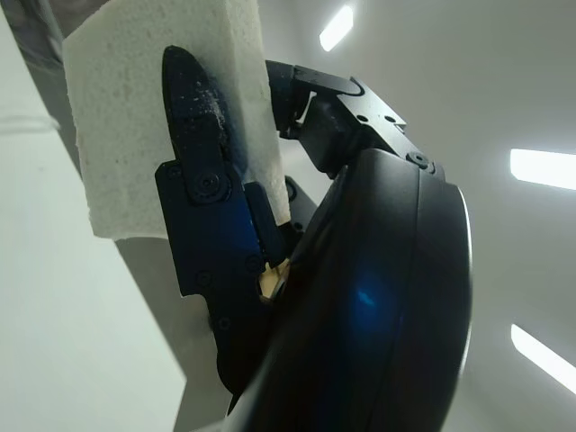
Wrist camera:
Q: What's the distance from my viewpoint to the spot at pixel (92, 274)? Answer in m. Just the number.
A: 0.478
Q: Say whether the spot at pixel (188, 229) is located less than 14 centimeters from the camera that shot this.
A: Yes.
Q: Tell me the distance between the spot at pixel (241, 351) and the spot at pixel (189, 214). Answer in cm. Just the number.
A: 3.9
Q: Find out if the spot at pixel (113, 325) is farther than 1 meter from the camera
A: No.
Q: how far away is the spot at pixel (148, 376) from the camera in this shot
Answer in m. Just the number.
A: 0.542
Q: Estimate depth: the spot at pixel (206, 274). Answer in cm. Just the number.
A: 7.3
